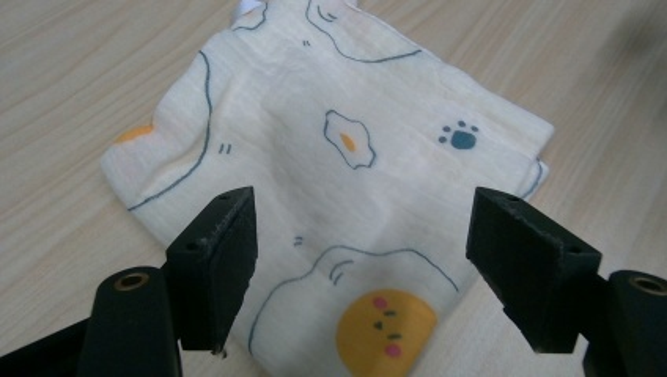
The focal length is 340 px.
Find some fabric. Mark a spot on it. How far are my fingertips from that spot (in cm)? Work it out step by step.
Where the fingertips would meet: at (362, 211), depth ≈ 11.4 cm
Fabric: at (315, 112), depth ≈ 14.7 cm
Ahead = object depth - fingertip depth = 14.7 - 11.4 = 3.3 cm
Right of the fingertips ≈ -1.7 cm
Down from the fingertips ≈ -4.0 cm
Total distance = √(ahead² + right² + down²) = √(3.3² + (-1.7)² + (-4.0)²) = 5.5 cm
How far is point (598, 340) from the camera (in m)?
0.064
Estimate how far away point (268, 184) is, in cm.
13.7
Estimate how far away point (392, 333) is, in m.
0.118
